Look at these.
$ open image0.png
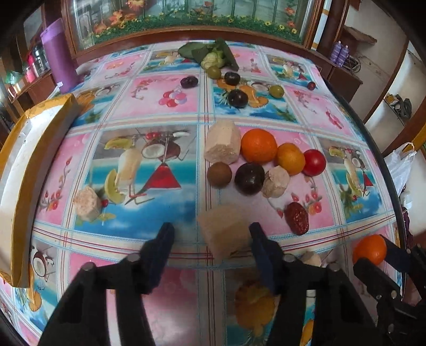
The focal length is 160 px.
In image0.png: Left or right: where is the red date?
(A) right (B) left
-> A
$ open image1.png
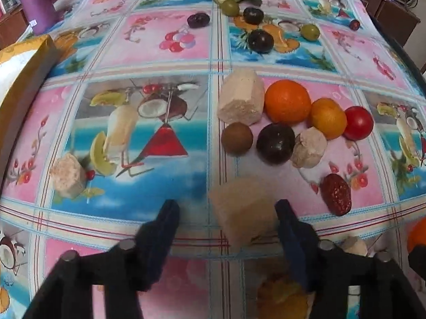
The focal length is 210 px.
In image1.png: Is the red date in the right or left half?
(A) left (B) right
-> B
